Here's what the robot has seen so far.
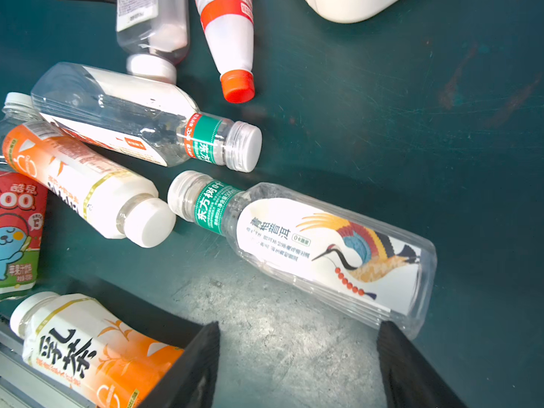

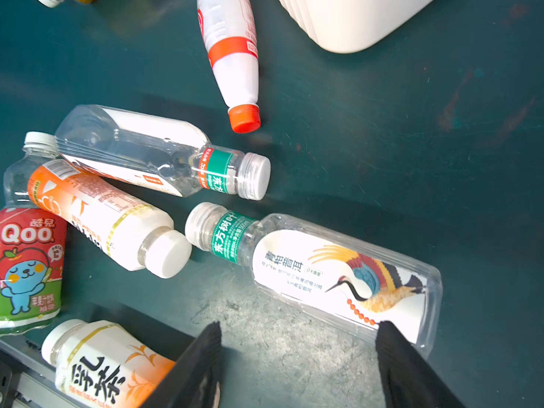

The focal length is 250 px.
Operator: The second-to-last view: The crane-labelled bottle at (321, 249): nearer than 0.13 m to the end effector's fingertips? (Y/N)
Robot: Y
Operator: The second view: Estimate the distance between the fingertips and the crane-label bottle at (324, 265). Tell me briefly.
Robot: Something like 0.083 m.
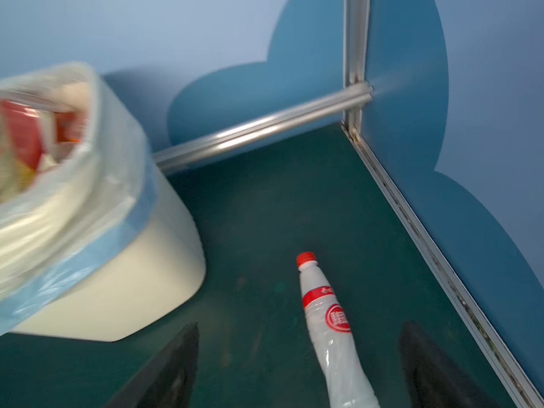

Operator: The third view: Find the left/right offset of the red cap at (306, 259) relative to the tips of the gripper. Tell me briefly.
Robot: That's 0.024 m to the right.
